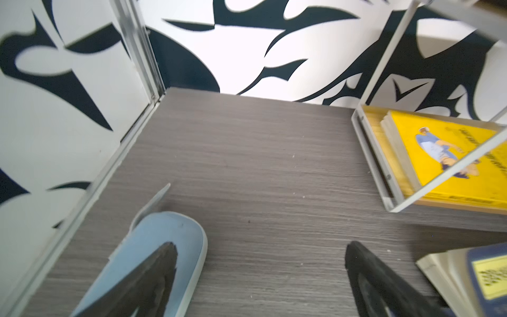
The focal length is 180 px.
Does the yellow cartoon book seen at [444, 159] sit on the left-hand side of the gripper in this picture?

no

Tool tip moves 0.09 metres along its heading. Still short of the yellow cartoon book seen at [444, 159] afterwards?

yes

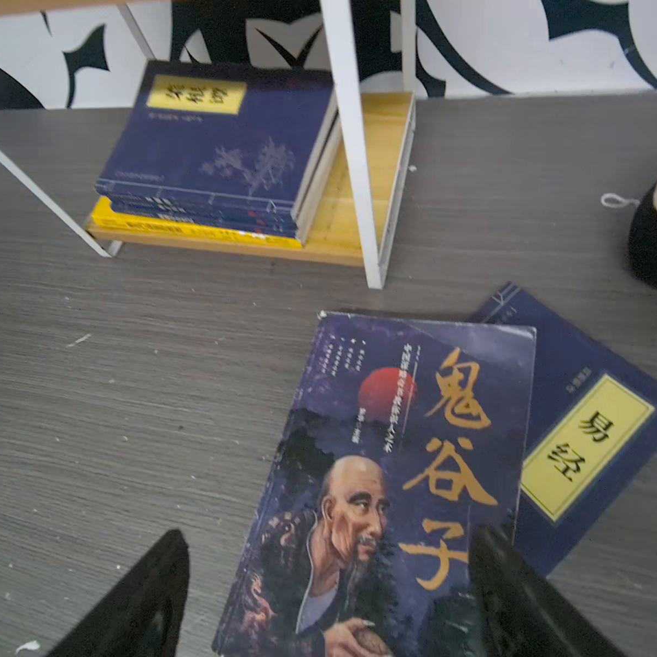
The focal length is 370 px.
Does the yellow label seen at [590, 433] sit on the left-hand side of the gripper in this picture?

no

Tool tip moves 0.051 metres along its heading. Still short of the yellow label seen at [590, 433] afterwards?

yes

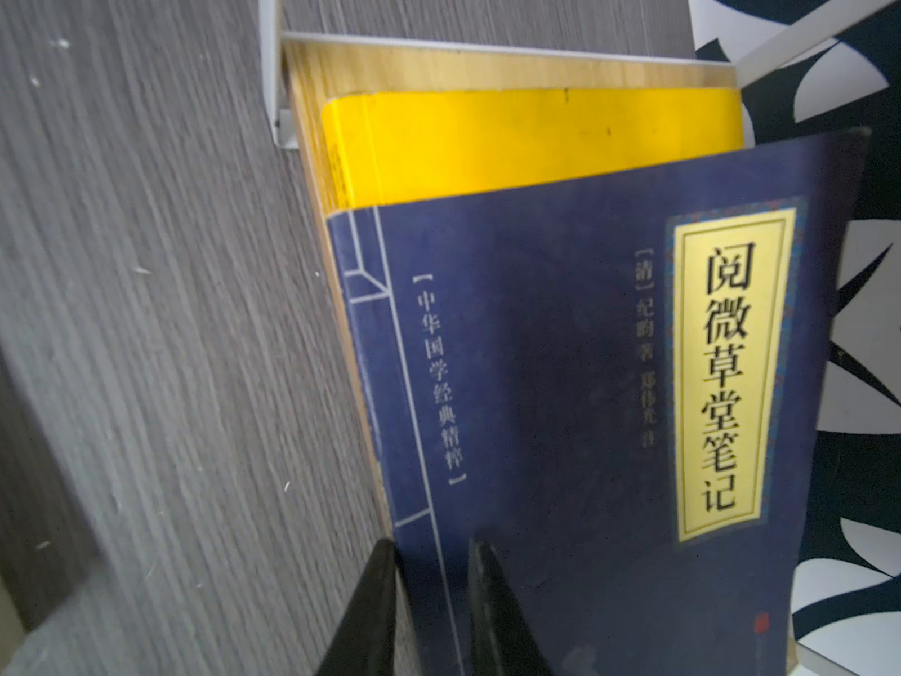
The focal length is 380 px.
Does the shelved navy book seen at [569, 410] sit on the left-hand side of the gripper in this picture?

no

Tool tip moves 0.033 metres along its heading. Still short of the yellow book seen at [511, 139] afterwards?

yes

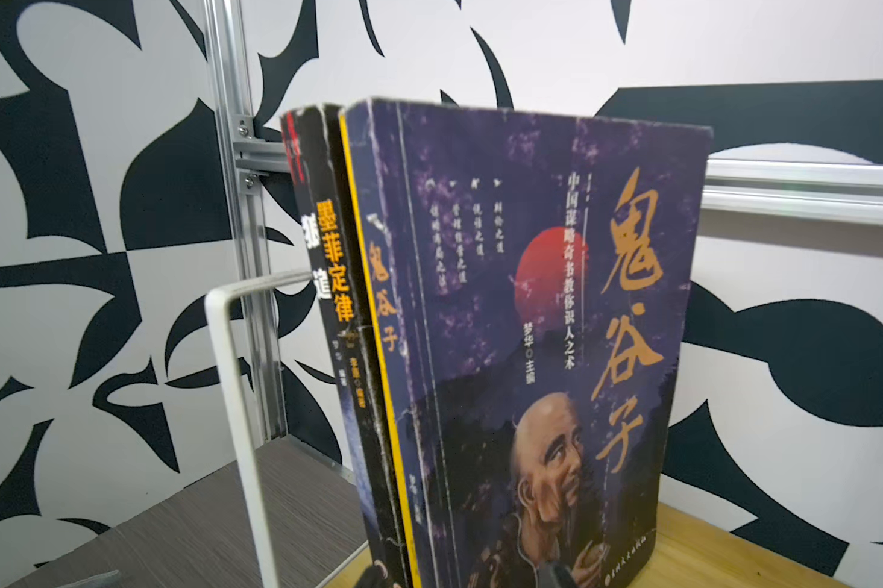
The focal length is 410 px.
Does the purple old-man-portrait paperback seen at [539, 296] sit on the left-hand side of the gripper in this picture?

no

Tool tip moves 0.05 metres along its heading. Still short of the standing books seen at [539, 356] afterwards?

yes

